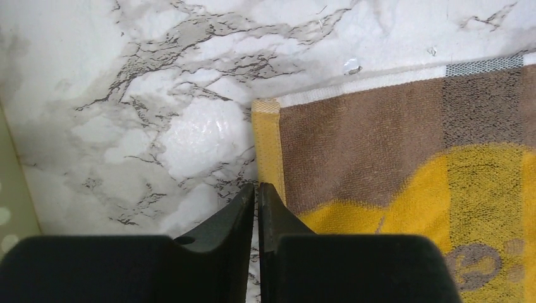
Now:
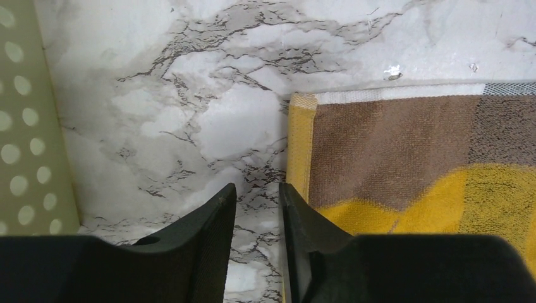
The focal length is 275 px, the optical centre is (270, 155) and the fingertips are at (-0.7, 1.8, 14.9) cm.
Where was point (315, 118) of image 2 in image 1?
[280, 122]
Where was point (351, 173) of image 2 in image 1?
[326, 174]
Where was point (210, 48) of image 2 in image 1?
[165, 66]
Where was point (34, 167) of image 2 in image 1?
out of view
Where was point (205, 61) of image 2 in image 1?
[162, 80]
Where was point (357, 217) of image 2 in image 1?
[340, 219]
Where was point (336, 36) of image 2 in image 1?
[289, 38]
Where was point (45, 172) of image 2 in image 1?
[3, 213]
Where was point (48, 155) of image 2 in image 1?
[7, 195]
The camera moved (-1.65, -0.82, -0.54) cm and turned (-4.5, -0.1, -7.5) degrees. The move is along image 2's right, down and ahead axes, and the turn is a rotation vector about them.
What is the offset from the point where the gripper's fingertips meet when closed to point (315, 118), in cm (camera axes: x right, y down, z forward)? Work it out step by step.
Same point in image 1: (280, 122)
Lens distortion: small
With the camera's turn undone = (280, 122) rotated by (4.5, 0.1, 7.5) degrees = (286, 102)
Disparity in x = 286 − 315 = -29 px
Pixels from centre = 286 − 270 = 16 px
Depth = (focal length × move right − pixels from centre × move ahead) ÷ disparity = (275 × (-1.65) − 16 × (-0.54)) ÷ (-29) = (-453.75 − (-8.64)) ÷ (-29) = -445.11 ÷ (-29) = 15.3 cm
Right of the camera = (x − centre x) × depth ÷ focal length = (315 − 270) × 15.3 ÷ 275 = 2.5 cm
Down from the camera = (y − centre y) × depth ÷ focal length = (118 − 155) × 15.3 ÷ 275 = -2.1 cm
From the fingertips = (right, down, depth) − fingertips = (2.5, -2.1, 15.3) − (-0.7, 1.8, 14.9) = (3.2, -3.9, 0.4) cm
Between the fingers? no
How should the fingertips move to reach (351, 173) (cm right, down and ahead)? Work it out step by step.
Same point in image 1: (326, 174)
Lens distortion: small
With the camera's turn undone = (326, 174) rotated by (4.5, 0.1, 7.5) degrees = (325, 160)
Disparity in x = 325 − 351 = -26 px
Pixels from centre = 325 − 270 = 55 px
Depth = (focal length × move right − pixels from centre × move ahead) ÷ disparity = (275 × (-1.65) − 55 × (-0.54)) ÷ (-26) = (-453.75 − (-29.7)) ÷ (-26) = -424.05 ÷ (-26) = 16.3 cm
Right of the camera = (x − centre x) × depth ÷ focal length = (351 − 270) × 16.3 ÷ 275 = 4.8 cm
Down from the camera = (y − centre y) × depth ÷ focal length = (173 − 155) × 16.3 ÷ 275 = 1.1 cm
From the fingertips = (right, down, depth) − fingertips = (4.8, 1.1, 16.3) − (-0.7, 1.8, 14.9) = (5.5, -0.7, 1.4) cm
Between the fingers? no
